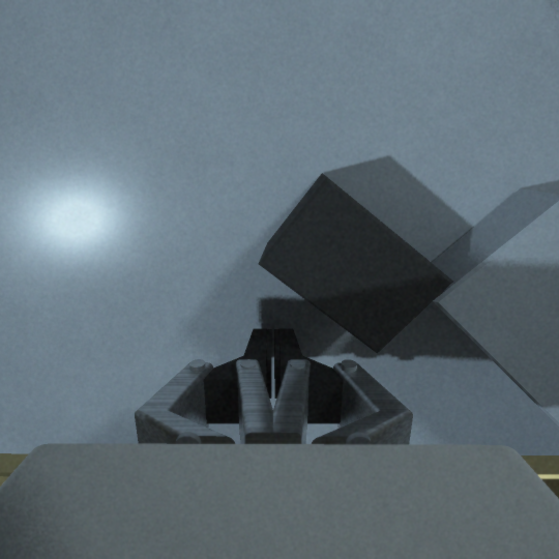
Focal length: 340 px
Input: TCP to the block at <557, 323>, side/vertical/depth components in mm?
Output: right: 83 mm, then up: 22 mm, then back: 27 mm
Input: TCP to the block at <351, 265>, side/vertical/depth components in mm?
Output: right: 22 mm, then up: 40 mm, then back: 29 mm
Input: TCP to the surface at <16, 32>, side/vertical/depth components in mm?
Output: left: 82 mm, then up: 107 mm, then forward: 5 mm
